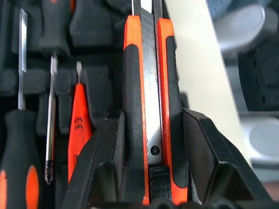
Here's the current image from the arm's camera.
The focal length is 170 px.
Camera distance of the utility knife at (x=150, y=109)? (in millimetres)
103
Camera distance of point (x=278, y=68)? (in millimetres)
299
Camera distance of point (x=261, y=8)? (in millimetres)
328
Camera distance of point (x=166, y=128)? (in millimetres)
96
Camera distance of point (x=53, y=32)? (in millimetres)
133
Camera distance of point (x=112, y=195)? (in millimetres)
65
